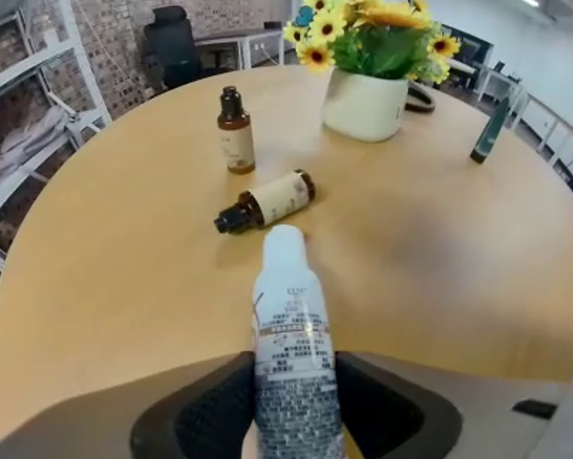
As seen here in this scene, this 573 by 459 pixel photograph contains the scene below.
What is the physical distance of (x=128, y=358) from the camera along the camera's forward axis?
0.109m

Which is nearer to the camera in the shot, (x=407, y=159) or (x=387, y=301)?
(x=387, y=301)

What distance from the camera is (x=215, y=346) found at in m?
0.119

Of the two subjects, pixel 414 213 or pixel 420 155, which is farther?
pixel 420 155

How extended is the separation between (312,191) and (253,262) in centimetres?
7.4

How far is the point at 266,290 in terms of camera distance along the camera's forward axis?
0.329ft

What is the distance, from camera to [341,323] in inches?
5.04

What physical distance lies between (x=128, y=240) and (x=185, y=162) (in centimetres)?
11.4

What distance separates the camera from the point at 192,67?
5.137 ft

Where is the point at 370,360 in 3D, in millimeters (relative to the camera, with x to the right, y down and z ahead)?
(37, 57, 81)

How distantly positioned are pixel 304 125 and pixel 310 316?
27.0 cm

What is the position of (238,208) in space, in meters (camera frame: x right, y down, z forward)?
(-0.035, -0.016, 0.154)

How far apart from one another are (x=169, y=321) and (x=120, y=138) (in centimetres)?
33.7

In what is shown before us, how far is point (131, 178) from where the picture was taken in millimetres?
222

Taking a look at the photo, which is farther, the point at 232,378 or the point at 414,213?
the point at 414,213

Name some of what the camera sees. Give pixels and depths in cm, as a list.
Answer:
- white spray bottle (292,367): 8.0 cm
- flower pot (367,105): 22.9 cm

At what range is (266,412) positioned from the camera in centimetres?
7.4

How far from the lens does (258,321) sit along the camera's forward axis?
0.315 feet
